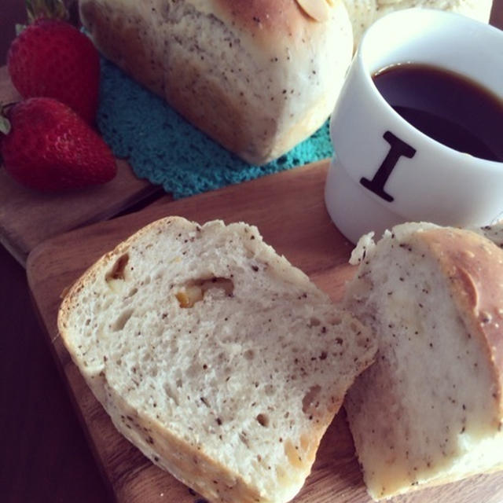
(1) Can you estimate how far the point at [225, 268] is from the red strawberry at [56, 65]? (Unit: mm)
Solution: They're about 123 millimetres apart.
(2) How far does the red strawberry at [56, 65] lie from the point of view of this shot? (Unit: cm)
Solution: Its depth is about 40.6 centimetres.
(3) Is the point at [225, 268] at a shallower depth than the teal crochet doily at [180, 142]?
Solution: yes
